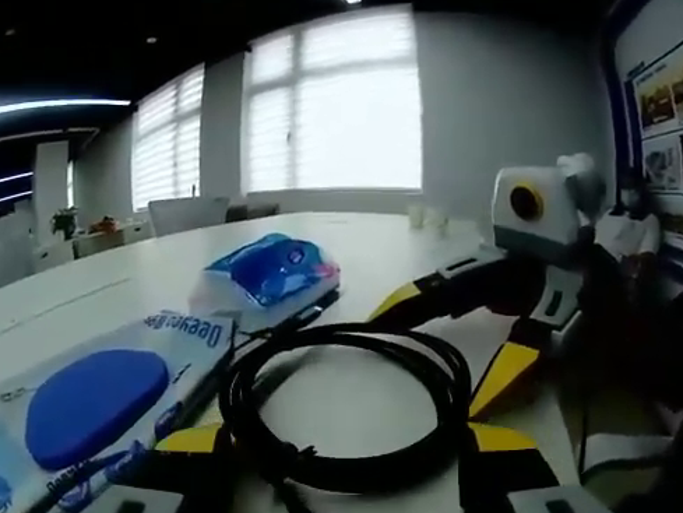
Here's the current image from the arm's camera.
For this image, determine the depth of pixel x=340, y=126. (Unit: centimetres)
Estimated at 212.6cm.
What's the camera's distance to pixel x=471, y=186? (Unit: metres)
It's about 1.755m away.
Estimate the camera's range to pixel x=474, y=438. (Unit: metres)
That's 0.080m.
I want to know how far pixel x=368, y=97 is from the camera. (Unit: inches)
Looks like 78.6in.
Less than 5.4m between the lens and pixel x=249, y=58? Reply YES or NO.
YES
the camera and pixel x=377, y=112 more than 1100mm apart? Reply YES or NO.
YES
